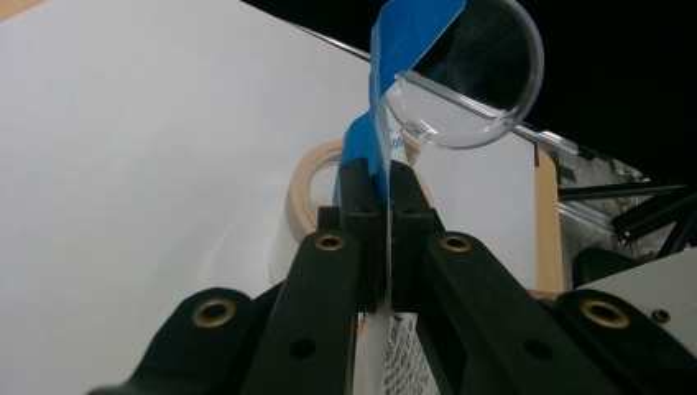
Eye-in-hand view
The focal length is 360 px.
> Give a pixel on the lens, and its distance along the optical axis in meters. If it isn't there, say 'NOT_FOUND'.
485,74, 0.183 m
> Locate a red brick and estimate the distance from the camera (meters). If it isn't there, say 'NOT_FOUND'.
NOT_FOUND
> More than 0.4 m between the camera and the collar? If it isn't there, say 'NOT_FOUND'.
NOT_FOUND
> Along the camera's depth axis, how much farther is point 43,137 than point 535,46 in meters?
0.092
